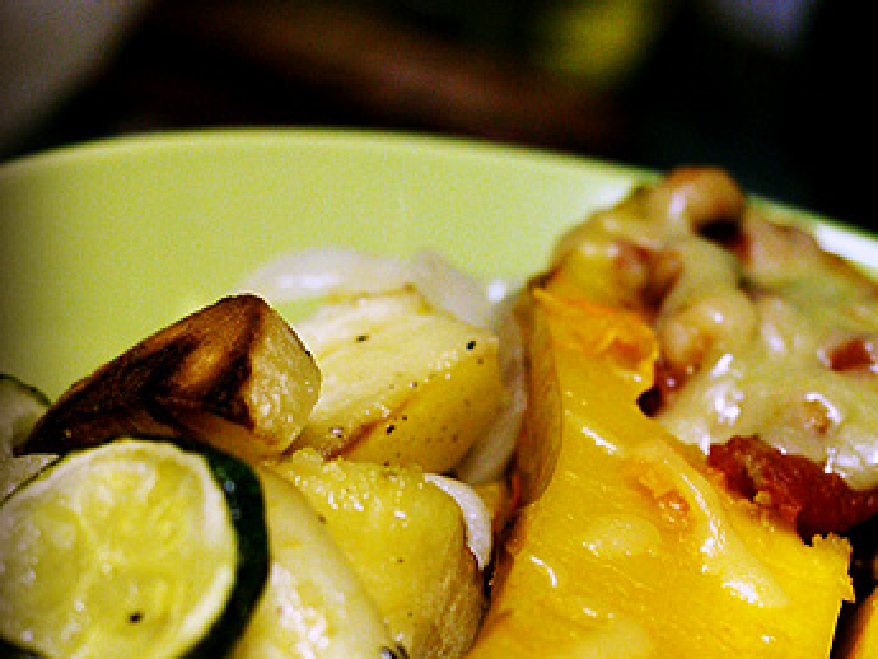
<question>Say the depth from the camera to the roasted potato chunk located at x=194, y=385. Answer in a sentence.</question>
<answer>The range from the camera to the roasted potato chunk located at x=194, y=385 is 0.321m.</answer>
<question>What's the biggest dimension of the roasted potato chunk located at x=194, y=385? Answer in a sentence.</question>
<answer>Taking its longest dimension, the roasted potato chunk located at x=194, y=385 measures about 0.043m.</answer>
